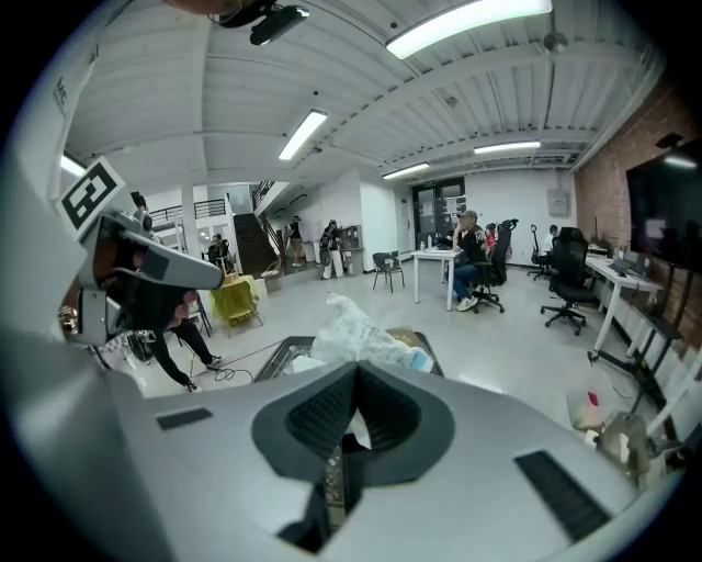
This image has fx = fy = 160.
In this image, the depth of the surface at 407,137 is roughly 2.6 m.
Measured from the camera, the surface at 397,143 is 2.8 m away.
In this photo, of the surface at 363,165 and the surface at 211,301, the one closer to the camera is the surface at 211,301.
The surface at 217,221 appears at a camera distance of 6.5 m.
The surface at 291,300 sits 3.1 m from the camera.
The distance between the lens and the surface at 427,279 is 3.4 m.
